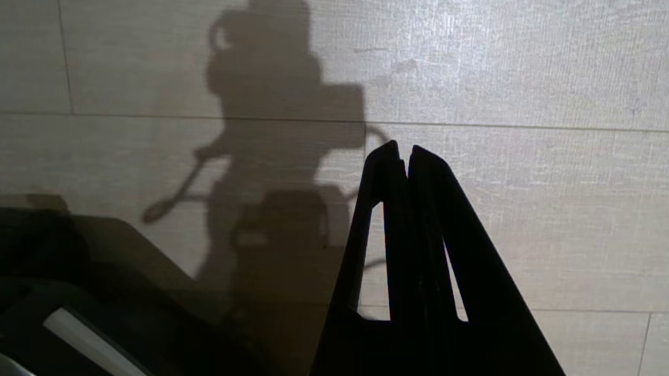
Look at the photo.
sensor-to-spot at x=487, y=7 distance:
18.2 inches.
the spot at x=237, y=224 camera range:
21.4 inches.
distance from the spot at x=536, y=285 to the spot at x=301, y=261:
10.0 inches.
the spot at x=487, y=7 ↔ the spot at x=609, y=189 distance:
8.7 inches.
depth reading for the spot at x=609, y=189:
20.0 inches.
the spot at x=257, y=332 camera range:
22.8 inches.
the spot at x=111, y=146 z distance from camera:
20.8 inches.
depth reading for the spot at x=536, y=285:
21.4 inches.
